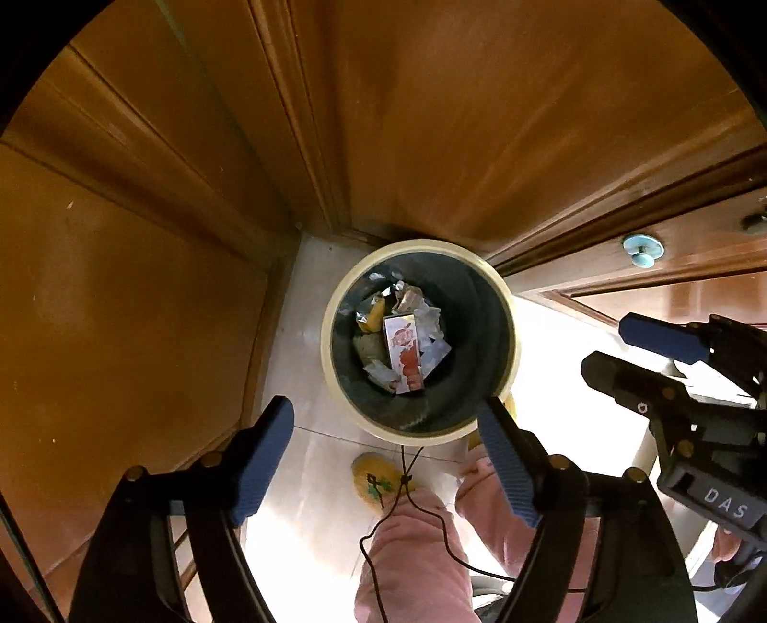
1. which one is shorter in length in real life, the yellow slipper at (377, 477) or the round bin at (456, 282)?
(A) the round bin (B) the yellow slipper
B
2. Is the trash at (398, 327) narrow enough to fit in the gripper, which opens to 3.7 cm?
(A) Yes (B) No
B
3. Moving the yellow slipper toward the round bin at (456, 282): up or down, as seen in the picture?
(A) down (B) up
B
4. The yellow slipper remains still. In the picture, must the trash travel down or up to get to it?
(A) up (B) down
B
